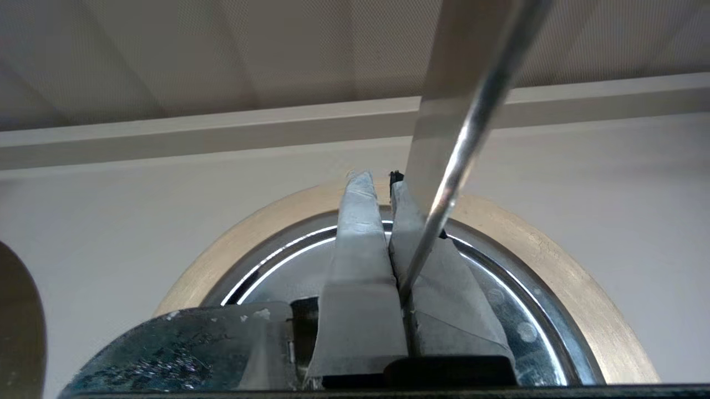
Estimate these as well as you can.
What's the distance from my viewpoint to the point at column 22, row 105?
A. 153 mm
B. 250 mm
B
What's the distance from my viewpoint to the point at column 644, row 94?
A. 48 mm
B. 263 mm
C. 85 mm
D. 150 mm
B
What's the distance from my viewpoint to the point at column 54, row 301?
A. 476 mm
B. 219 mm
B
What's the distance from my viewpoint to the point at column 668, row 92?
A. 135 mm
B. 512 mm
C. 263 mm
C
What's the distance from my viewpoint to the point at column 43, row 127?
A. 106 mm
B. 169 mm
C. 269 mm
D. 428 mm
C
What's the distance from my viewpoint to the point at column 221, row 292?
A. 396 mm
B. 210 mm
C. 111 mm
B
